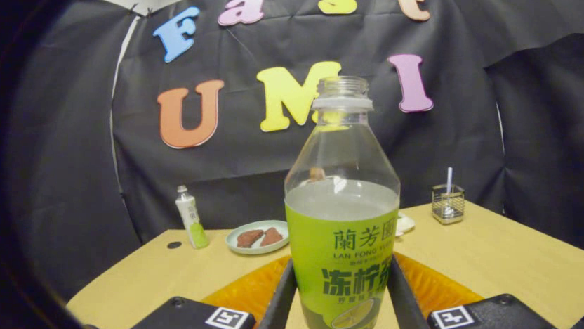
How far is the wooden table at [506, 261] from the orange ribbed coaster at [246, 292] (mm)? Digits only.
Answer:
433
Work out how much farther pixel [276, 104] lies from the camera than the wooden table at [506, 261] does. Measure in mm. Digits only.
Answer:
591
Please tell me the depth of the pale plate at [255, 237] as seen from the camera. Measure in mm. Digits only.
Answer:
591
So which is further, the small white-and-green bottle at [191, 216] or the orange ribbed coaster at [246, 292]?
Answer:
small white-and-green bottle
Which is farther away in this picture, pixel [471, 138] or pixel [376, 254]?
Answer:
pixel [471, 138]
